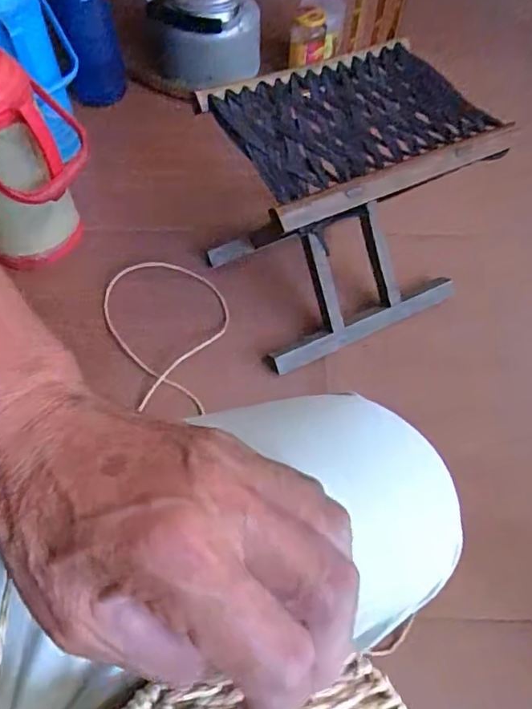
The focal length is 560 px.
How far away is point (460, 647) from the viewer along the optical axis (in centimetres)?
63.5

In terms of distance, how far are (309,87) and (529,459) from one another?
56.4 centimetres

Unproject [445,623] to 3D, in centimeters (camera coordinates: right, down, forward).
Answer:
(19.9, 29.8, 65.0)

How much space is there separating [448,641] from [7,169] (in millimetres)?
800

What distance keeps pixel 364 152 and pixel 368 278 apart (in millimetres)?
269

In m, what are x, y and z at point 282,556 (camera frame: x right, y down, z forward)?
(0.005, 0.065, 0.186)

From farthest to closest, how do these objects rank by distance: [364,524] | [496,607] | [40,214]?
[40,214] → [496,607] → [364,524]

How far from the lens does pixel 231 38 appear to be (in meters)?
1.073

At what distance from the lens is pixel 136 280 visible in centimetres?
90.8

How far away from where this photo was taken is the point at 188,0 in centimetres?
101.4

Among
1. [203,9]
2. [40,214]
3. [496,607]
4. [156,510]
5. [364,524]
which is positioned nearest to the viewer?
[156,510]

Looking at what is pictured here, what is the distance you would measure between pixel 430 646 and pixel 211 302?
0.563 m

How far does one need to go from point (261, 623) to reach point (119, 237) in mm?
881

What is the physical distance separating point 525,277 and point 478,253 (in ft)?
0.273

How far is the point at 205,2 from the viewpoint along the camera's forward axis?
1.039 m

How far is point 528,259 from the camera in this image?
933 millimetres

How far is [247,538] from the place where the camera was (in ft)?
0.609

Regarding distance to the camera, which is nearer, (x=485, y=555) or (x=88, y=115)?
(x=485, y=555)

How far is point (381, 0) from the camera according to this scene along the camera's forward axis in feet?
3.820

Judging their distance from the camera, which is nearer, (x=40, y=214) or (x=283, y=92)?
(x=283, y=92)

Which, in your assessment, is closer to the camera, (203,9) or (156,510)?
(156,510)

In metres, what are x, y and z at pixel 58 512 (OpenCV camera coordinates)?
(-0.068, 0.051, 0.183)

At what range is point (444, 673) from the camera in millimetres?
621
